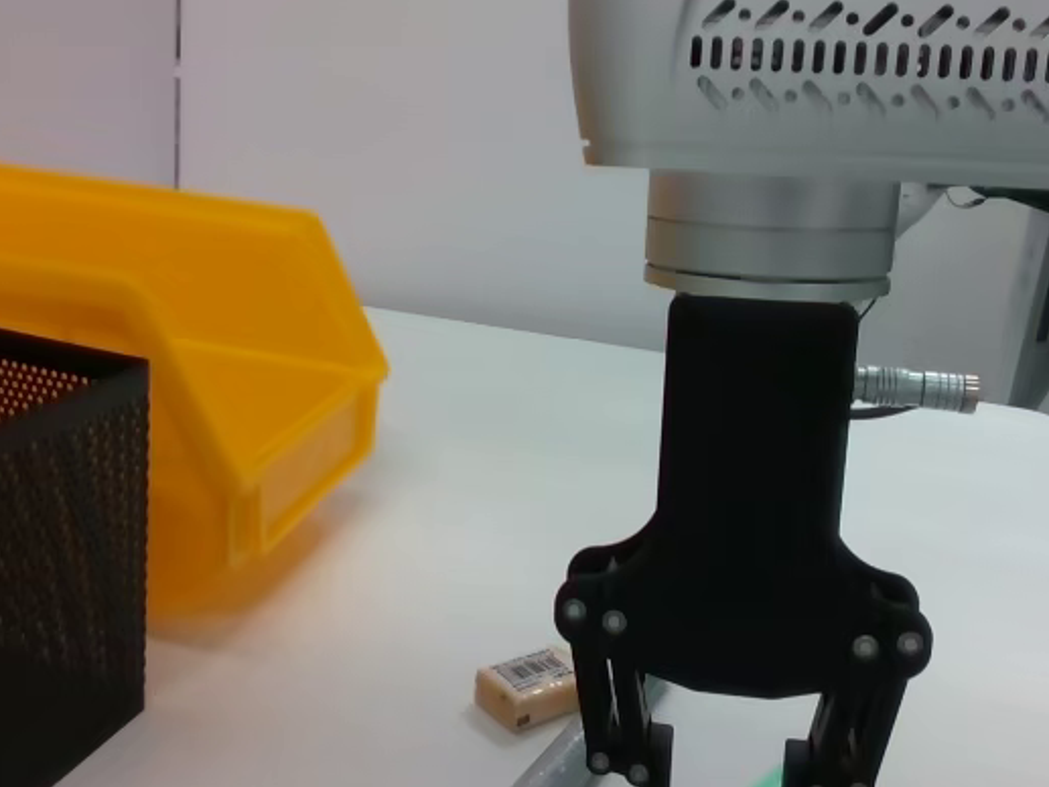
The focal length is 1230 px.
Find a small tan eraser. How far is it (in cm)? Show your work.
Pixel: (526, 686)
Opposite edges: (514, 657), (537, 724)
Size in pixels = sqrt((537 - 514)^2 + (724 - 657)^2) = 71 px
Actual size ≈ 2.3 cm
Distance = focal length * actual size / size in pixels = 1230 * 2.3 / 71 = 39.8 cm
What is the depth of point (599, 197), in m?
0.820
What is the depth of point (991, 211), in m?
2.148
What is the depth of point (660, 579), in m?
0.268
